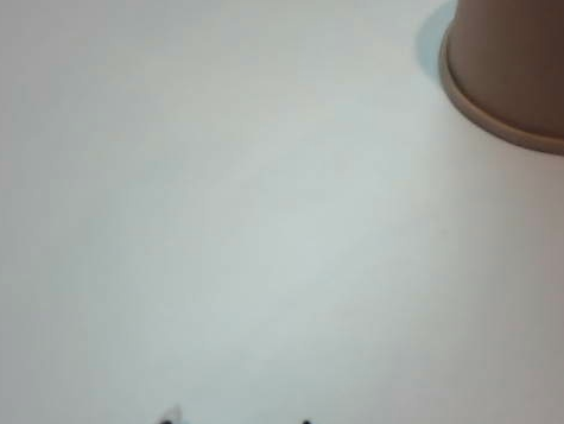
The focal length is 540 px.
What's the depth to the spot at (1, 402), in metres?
0.121
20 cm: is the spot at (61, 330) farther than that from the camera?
No
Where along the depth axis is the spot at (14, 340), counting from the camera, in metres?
0.130
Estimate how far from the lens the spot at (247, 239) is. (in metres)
0.135
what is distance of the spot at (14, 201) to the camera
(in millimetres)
157
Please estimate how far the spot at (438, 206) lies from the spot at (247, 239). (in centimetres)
4.8
